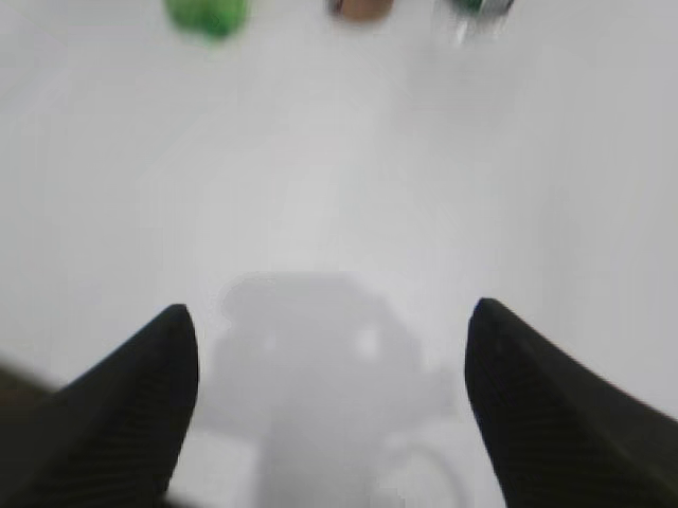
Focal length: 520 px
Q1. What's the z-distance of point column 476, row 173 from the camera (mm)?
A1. 404 millimeters.

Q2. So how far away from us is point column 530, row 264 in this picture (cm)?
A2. 36.8 centimeters.

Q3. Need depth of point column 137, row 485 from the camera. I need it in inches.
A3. 3.5 inches.

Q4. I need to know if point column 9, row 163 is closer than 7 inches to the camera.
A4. No.

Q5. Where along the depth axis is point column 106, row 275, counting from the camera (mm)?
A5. 343 millimeters.

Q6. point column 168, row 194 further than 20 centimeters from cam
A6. Yes.

